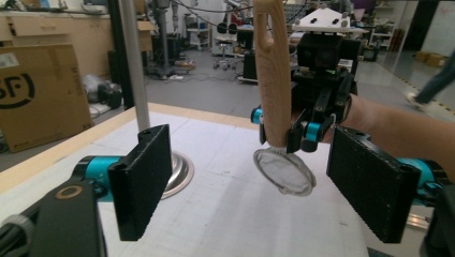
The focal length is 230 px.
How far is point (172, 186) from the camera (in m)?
0.366
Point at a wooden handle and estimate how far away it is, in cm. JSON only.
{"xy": [277, 97], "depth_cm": 17.0}
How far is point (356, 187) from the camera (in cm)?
8.4
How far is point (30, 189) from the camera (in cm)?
35.3
